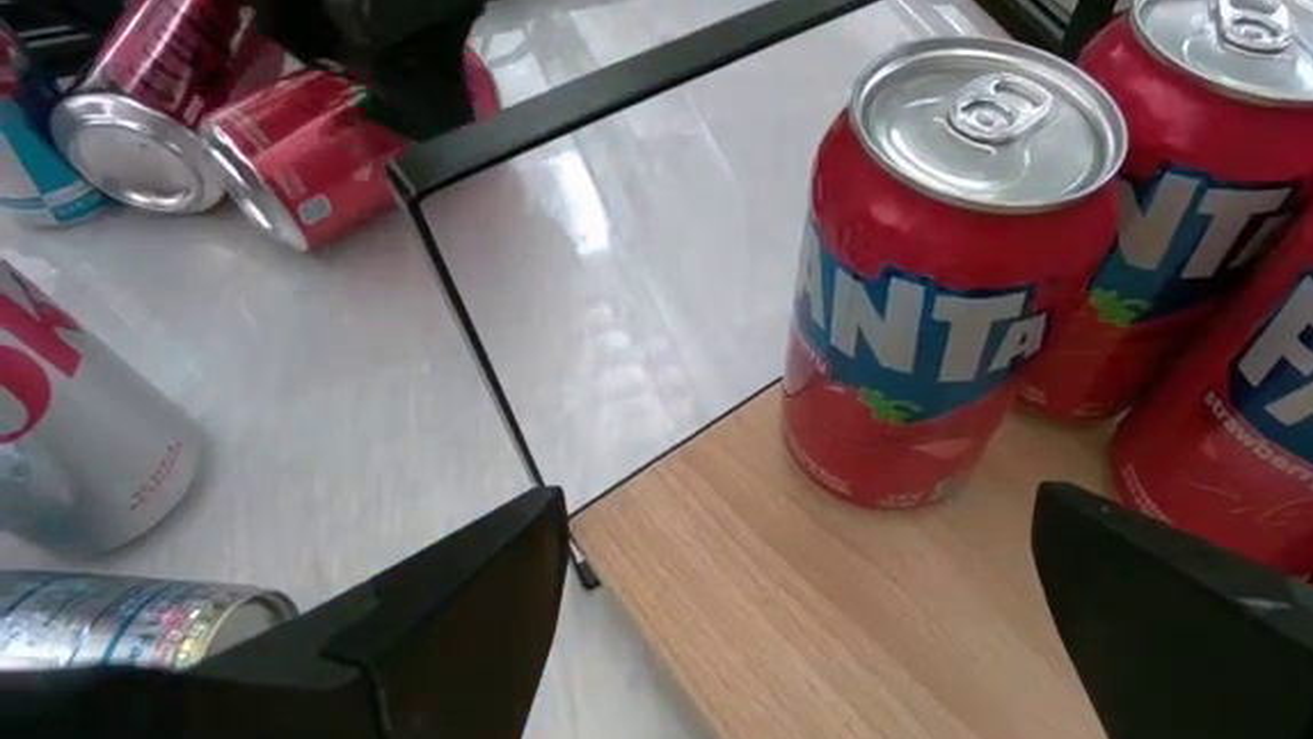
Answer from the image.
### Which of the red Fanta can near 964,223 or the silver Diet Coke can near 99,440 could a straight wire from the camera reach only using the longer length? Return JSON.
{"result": "the silver Diet Coke can"}

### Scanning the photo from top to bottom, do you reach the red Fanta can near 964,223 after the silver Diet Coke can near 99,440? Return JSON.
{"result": "no"}

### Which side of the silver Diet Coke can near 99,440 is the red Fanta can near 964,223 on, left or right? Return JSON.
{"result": "right"}

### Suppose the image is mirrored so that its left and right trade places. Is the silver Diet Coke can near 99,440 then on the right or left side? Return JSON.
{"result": "right"}

